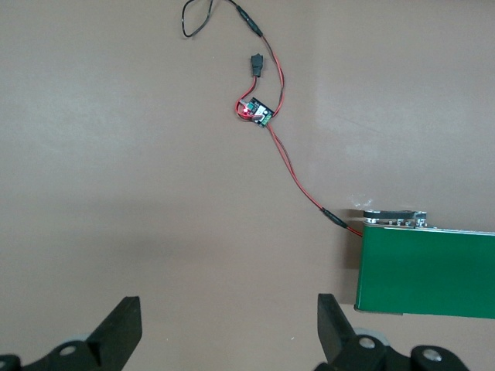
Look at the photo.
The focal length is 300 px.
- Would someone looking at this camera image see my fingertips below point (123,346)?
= no
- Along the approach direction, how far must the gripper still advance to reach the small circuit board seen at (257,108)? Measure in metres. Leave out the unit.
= 0.399
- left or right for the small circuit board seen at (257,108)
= right
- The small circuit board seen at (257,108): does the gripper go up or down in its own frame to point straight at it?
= up
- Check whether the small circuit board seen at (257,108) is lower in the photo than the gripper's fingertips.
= no
